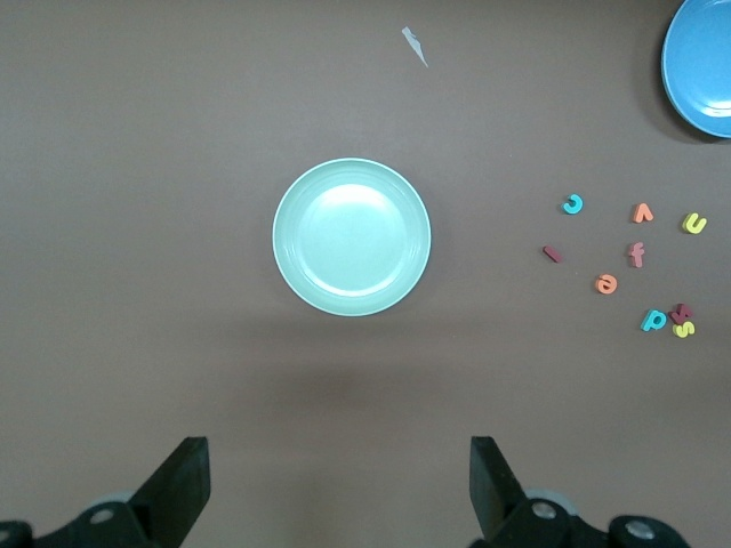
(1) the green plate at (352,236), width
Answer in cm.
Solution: Maybe 19.9cm.
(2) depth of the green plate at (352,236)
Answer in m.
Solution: 0.572m.
